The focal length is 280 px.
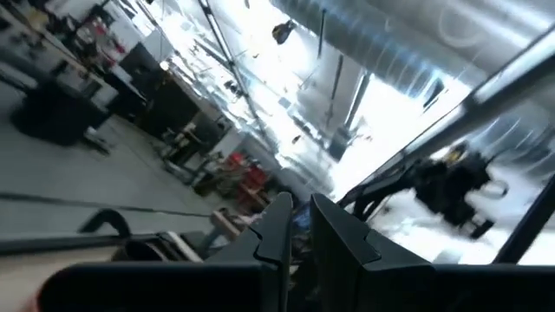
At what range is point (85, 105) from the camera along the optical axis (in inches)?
120.89

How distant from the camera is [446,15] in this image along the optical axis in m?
1.77

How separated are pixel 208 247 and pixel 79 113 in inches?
92.68

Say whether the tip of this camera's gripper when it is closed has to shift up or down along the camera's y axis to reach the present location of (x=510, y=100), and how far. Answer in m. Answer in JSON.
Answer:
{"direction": "up", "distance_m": 0.300}

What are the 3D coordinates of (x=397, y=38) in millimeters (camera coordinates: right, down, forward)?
(918, -933, 2165)

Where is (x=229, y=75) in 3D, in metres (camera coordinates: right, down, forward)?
(-0.883, -1.463, 4.954)

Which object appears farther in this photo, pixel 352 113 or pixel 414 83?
pixel 352 113

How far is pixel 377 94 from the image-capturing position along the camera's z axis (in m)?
3.28

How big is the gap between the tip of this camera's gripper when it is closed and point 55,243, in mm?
557

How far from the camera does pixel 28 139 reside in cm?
268.3

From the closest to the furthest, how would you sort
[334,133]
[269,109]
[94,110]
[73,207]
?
1. [73,207]
2. [94,110]
3. [334,133]
4. [269,109]

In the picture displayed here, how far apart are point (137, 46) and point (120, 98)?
30.12 inches

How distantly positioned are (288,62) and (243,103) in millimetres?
1255

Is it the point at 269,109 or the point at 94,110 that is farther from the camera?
the point at 269,109

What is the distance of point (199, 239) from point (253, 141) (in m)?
2.81

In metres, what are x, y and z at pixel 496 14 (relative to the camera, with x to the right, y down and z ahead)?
(1.227, -0.817, 1.570)

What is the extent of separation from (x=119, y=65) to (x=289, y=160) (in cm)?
288.1

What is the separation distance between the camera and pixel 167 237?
0.84 metres

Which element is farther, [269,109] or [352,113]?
[269,109]

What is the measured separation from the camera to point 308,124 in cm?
486.2

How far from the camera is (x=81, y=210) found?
7.877 ft

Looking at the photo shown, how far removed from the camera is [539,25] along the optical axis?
57.53 inches

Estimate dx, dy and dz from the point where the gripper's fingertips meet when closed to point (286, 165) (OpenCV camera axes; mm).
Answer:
(114, 92, 4767)

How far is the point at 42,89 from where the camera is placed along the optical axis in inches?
111.95

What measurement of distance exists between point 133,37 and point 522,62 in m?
4.15

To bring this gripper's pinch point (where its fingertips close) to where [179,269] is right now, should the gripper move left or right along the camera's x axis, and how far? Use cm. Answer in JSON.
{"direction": "left", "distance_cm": 2.2}

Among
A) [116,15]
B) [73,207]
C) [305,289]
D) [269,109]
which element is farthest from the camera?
[269,109]
